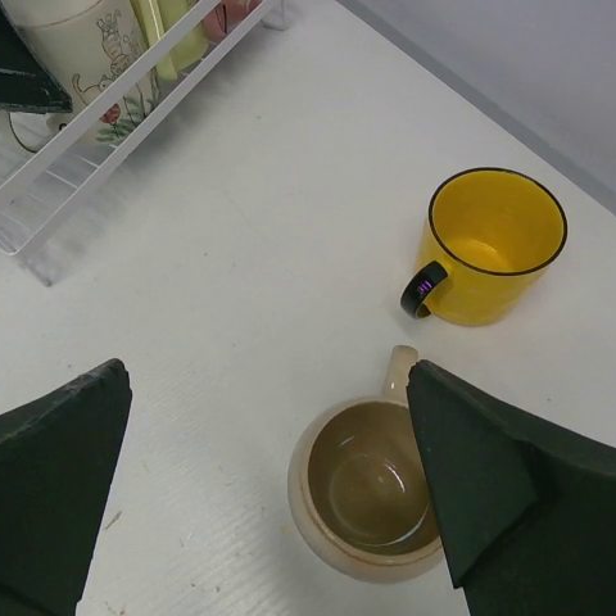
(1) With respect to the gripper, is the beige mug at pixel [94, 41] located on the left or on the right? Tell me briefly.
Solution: The beige mug at pixel [94, 41]? left.
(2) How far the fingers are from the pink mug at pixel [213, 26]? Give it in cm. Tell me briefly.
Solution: About 42.9 cm from the pink mug at pixel [213, 26].
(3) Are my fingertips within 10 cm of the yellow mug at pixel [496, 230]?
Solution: No.
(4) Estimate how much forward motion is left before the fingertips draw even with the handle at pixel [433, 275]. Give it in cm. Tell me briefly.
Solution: Still 14.3 cm.
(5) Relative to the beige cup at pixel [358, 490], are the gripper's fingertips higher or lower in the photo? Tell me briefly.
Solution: The gripper's fingertips are higher in the photo.
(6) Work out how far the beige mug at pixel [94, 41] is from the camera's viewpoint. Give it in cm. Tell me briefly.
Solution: Roughly 37.0 cm from the viewpoint.
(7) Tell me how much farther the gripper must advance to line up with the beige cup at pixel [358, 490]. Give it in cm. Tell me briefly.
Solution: 3.9 cm along the approach axis.
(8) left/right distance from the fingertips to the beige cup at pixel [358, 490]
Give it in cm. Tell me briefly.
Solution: That's 5.8 cm right.
